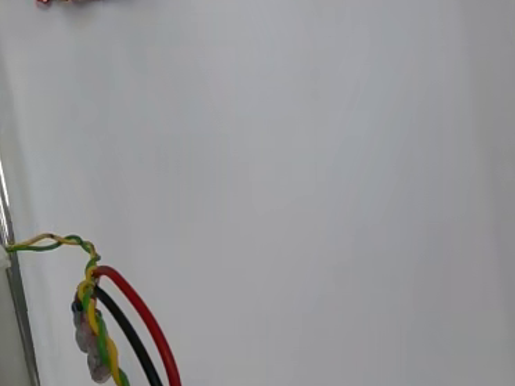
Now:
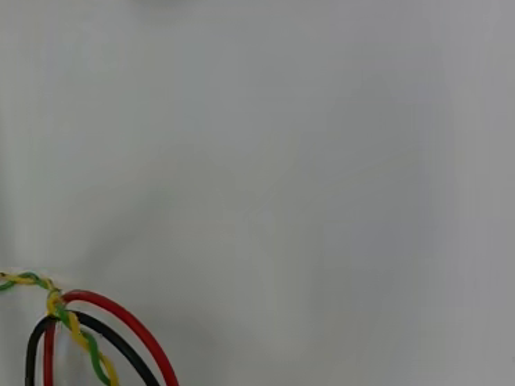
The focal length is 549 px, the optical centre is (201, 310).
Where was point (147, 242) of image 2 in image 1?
[88, 133]
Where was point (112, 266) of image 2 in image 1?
[72, 148]
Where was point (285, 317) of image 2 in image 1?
[159, 159]
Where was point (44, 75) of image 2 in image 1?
[32, 61]
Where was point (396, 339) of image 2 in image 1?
[215, 161]
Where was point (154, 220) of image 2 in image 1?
[90, 121]
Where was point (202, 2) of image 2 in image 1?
[99, 18]
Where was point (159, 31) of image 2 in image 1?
[82, 34]
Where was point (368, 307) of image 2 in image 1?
[198, 147]
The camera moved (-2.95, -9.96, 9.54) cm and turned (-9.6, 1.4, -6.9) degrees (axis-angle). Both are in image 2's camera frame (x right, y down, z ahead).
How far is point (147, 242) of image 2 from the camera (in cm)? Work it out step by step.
Match in image 1: (88, 133)
Lens distortion: small
Without the rotation = (88, 133) rotated by (9.6, -1.4, 6.9) degrees = (95, 9)
Parallax in y = 9 - 242 = -233 px
Pixels from centre = 9 - 310 = -301 px
Depth = (focal length * move down - pixels from centre * move ahead) / parallax = (549 * (-9.96) - (-301) * 9.54) / (-233) = (-5468.04 - (-2871.54)) / (-233) = -2596.5 / (-233) = 11.1 cm
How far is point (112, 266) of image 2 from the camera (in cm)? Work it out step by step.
Match in image 1: (72, 148)
Lens distortion: small
Without the rotation = (72, 148) rotated by (9.6, -1.4, 6.9) degrees = (76, 24)
Parallax in y = 24 - 266 = -242 px
Pixels from centre = 24 - 310 = -286 px
Depth = (focal length * move down - pixels from centre * move ahead) / parallax = (549 * (-9.96) - (-286) * 9.54) / (-242) = (-5468.04 - (-2728.44)) / (-242) = -2739.6 / (-242) = 11.3 cm
